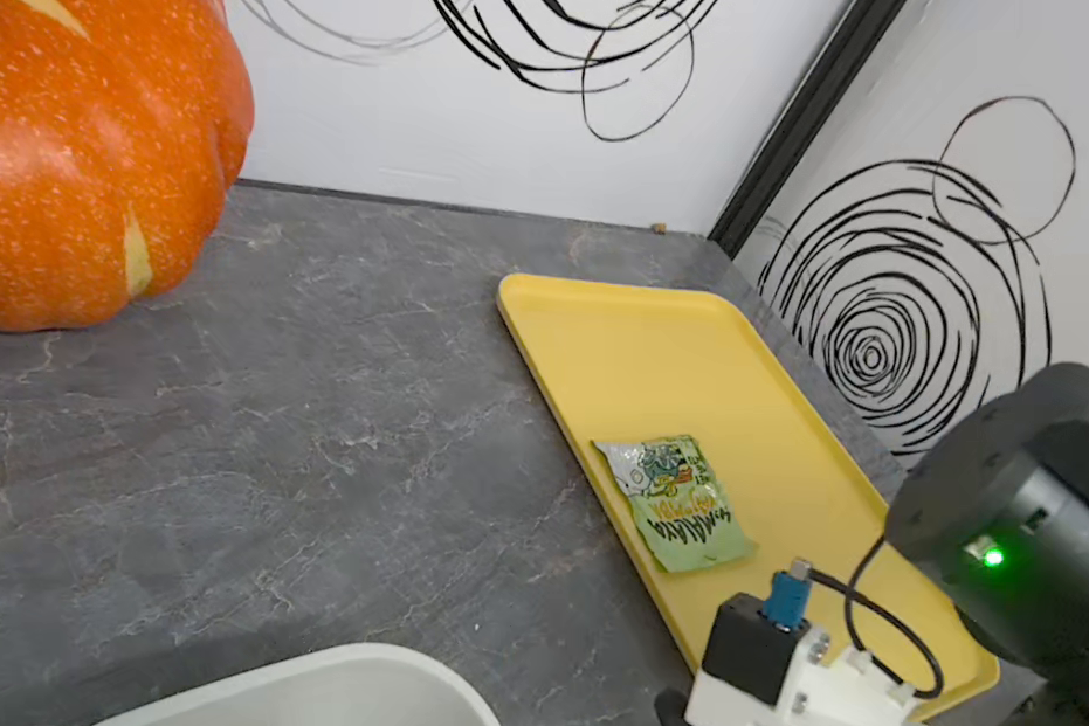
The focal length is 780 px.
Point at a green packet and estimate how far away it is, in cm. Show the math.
Location: (687, 523)
Endpoints: (642, 442), (712, 566)
Apparent size = √((712 − 642)² + (566 − 442)²) = 142 px
Real size ≈ 9.0 cm
Distance from the camera = focal length × real size / apparent size = 780 × 9.0 / 142 = 49.4 cm
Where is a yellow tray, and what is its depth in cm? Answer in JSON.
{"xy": [648, 361], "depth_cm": 62.2}
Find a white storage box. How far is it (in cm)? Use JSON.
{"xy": [359, 717], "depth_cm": 30.9}
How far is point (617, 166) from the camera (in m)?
0.767
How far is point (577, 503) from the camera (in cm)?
48.7
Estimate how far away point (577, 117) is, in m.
0.704
